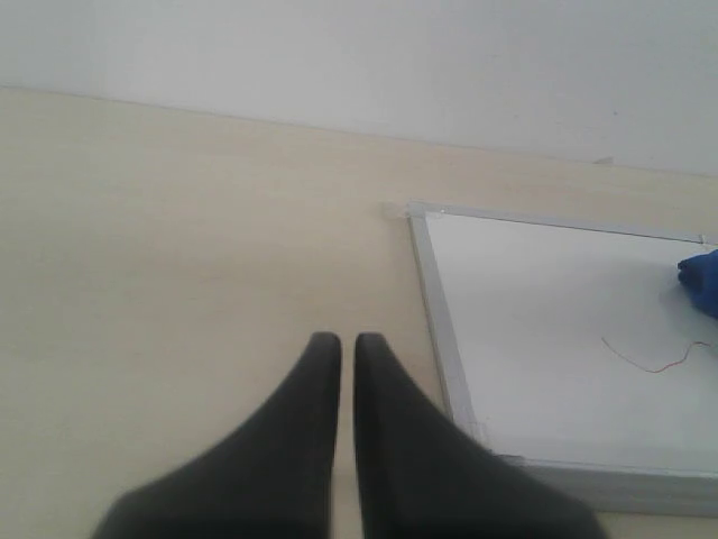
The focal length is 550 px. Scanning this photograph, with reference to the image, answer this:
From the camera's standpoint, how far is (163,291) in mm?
394

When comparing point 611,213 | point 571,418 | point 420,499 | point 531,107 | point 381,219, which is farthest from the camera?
point 531,107

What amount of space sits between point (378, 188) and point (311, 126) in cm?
15.9

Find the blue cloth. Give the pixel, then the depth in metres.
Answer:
(701, 281), 0.441 metres

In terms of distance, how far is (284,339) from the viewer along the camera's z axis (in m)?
0.369

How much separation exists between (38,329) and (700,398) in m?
0.429

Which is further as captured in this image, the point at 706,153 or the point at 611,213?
the point at 706,153

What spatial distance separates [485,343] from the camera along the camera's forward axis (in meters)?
0.380

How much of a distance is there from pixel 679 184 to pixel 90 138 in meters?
0.674

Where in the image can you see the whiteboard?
[539,314]

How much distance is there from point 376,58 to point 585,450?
46.1cm

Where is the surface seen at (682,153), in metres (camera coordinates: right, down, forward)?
(0.404, -0.113, 0.693)

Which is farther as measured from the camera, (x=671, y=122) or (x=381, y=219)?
(x=671, y=122)

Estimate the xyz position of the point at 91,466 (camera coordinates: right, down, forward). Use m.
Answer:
(-0.136, 0.113, 0.285)

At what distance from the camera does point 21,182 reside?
481 millimetres

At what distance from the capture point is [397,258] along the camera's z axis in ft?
1.497

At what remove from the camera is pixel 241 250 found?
1.448ft

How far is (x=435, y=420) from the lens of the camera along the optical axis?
0.083m

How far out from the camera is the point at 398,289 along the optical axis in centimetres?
42.4
